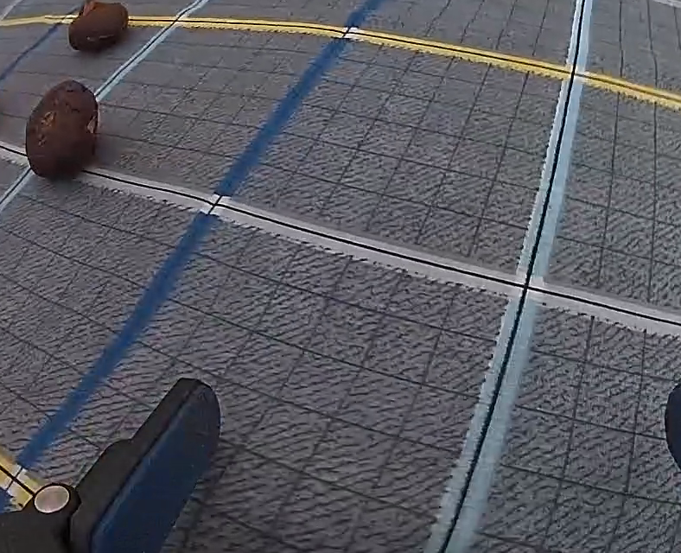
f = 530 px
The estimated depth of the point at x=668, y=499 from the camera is 104 mm.
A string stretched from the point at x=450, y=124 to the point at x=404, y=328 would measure 85 mm.
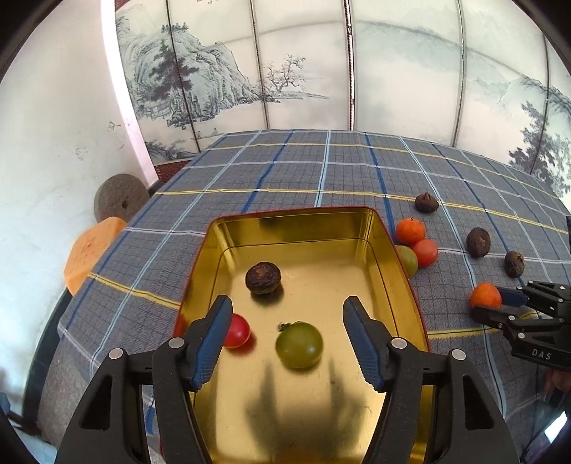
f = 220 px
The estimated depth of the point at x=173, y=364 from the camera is 60 mm.
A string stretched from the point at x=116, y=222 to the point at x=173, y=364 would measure 849 mm.
